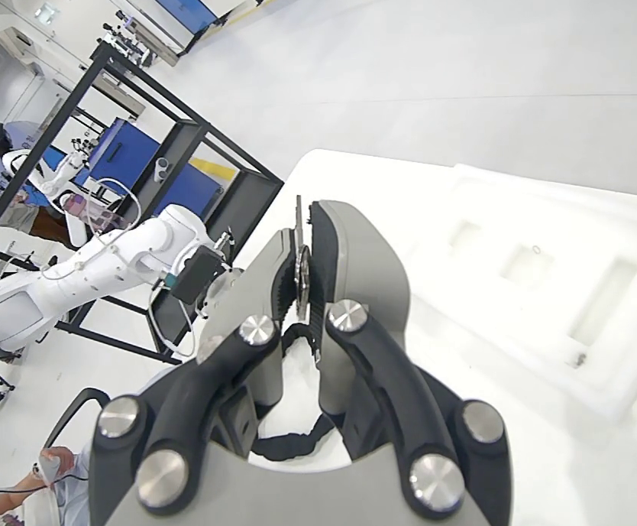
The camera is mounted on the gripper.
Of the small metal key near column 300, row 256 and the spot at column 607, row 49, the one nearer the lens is the small metal key near column 300, row 256.
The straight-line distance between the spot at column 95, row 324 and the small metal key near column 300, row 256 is twelve feet.
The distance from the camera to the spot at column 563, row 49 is four feet.
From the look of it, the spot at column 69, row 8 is seventeen feet from the camera.
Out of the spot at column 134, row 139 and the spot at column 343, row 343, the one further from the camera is the spot at column 134, row 139.
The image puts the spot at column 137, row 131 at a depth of seven feet.
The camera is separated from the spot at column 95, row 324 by ten feet.
